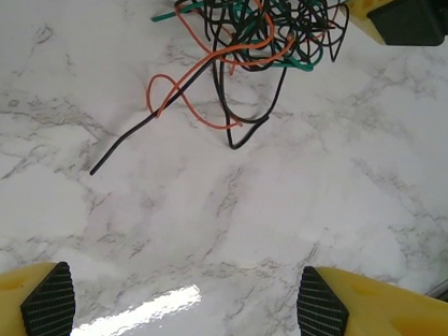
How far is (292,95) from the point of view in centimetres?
35.3

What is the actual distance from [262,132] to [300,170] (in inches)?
1.97

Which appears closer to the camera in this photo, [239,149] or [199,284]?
[199,284]

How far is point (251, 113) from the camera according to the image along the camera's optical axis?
0.324m

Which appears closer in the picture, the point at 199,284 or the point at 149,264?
the point at 149,264

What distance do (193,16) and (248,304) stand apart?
212 millimetres

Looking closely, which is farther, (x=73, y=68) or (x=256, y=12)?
(x=256, y=12)

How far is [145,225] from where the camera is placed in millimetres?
264

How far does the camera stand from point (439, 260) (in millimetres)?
485

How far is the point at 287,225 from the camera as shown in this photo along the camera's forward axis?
342 mm

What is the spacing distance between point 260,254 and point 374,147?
17.4cm

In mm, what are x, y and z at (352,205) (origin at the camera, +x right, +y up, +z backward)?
(116, -34, -395)

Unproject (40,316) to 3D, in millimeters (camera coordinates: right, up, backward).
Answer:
(-34, -27, -74)

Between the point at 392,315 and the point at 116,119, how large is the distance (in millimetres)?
211

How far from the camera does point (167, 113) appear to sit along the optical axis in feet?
0.910

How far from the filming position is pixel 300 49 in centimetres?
33.3

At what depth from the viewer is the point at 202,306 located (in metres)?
0.288
